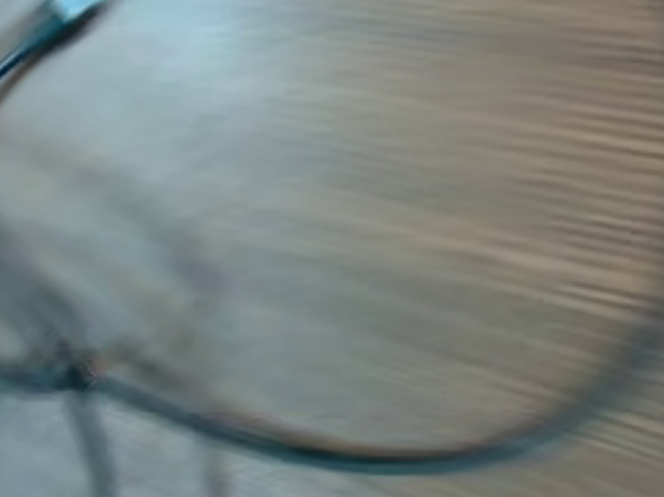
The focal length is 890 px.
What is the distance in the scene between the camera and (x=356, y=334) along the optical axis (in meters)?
0.218

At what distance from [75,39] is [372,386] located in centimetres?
12.2

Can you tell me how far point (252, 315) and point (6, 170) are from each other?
8.7 cm

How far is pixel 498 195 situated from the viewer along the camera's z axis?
0.200 m

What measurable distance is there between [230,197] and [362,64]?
48 millimetres

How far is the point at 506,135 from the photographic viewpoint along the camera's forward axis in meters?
0.197

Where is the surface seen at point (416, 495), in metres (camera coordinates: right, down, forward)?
(0.020, 0.059, 0.219)

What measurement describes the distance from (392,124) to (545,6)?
0.042 meters

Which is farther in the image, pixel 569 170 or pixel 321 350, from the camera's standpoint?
pixel 321 350

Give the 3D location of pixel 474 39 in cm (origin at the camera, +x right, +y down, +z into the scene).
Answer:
(3.1, -4.6, 19.6)

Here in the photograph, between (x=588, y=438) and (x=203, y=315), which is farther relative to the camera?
(x=203, y=315)

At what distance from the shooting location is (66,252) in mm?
247

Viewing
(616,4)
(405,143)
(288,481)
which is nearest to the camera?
(616,4)

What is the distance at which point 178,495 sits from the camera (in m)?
0.246

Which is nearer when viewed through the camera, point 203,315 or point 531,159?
point 531,159

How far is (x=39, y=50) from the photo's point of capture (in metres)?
0.241

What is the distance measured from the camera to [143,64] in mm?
229

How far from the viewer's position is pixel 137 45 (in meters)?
0.228

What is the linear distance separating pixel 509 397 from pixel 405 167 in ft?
0.188

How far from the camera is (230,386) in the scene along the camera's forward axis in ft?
0.769

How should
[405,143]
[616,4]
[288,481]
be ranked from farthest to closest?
[288,481], [405,143], [616,4]

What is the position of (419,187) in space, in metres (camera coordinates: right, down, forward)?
(0.020, -0.014, 0.206)

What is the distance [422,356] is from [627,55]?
0.081 m
